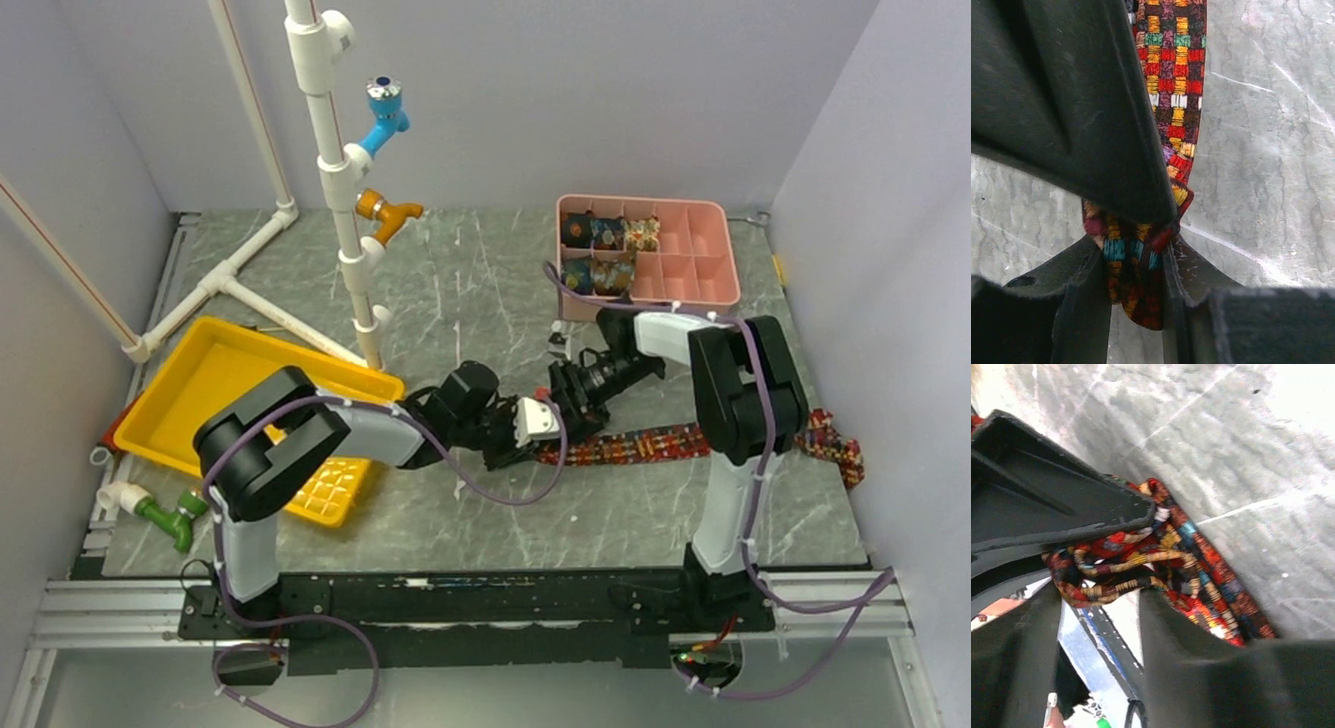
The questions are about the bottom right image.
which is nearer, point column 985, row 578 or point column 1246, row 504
point column 1246, row 504
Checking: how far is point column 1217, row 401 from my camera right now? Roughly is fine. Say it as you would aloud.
ten centimetres
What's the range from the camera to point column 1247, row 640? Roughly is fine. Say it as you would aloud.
fourteen centimetres
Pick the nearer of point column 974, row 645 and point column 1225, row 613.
point column 974, row 645
